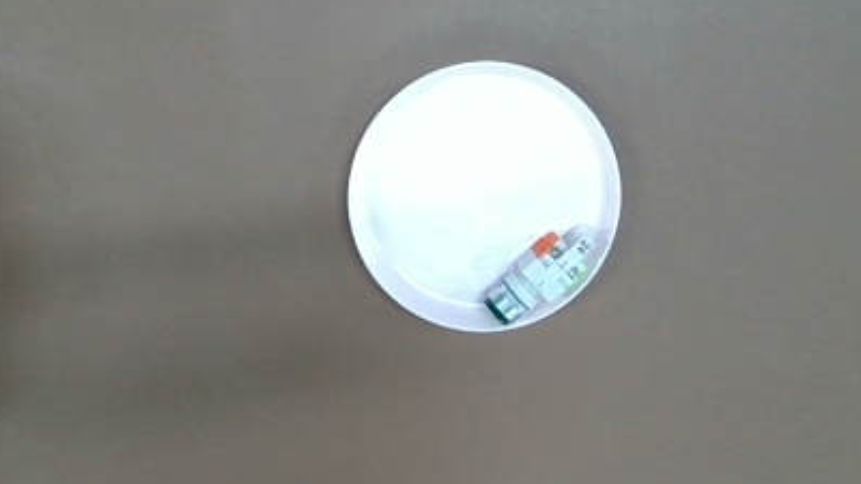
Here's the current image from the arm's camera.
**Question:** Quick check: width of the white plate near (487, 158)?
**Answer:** 18.5 cm.

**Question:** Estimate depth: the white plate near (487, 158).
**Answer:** 57.4 cm.

